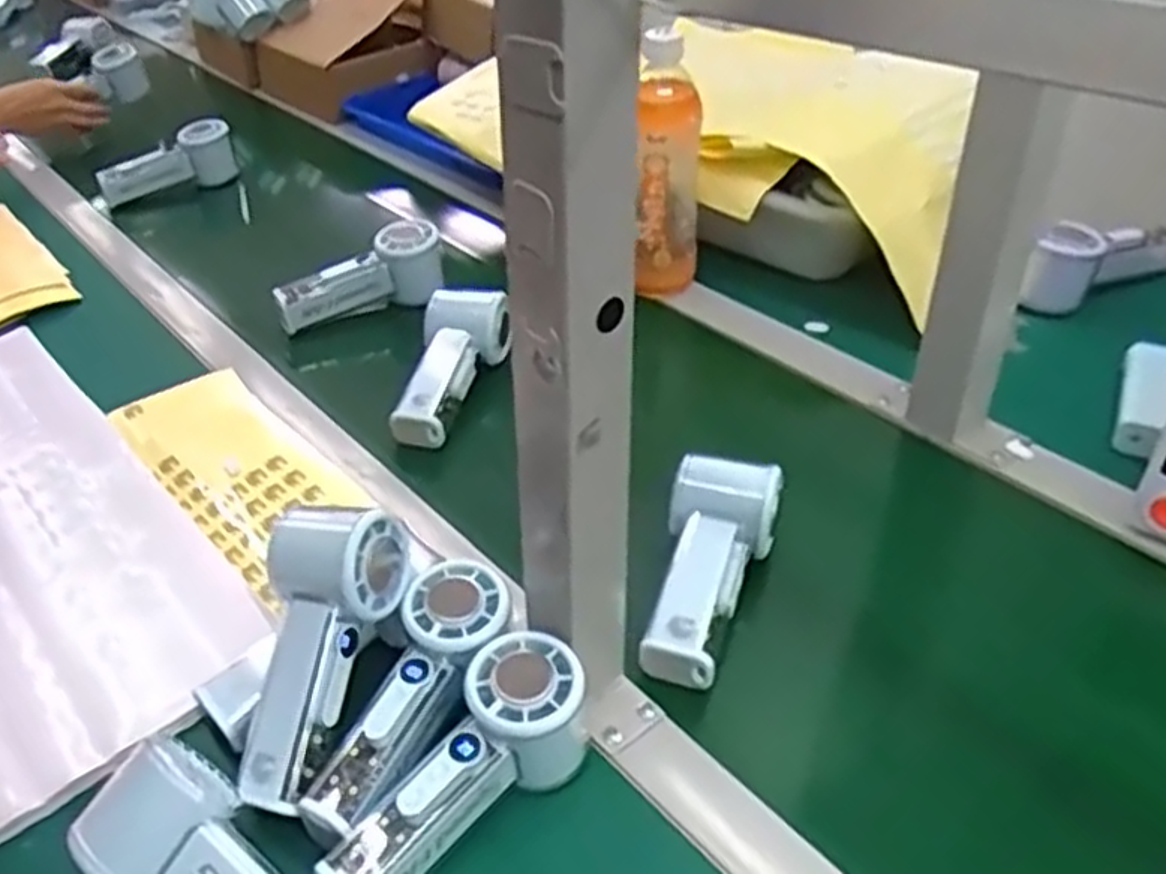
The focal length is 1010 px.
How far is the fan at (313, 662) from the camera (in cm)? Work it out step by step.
Opposite edges: (337, 508), (297, 816)
True size ≈ 16.1 cm
Size in pixels = √((337 - 297)² + (816 - 508)²) = 311 px
Distance = focal length · true size / size in pixels = 1010 · 16.1 / 311 = 52.3 cm
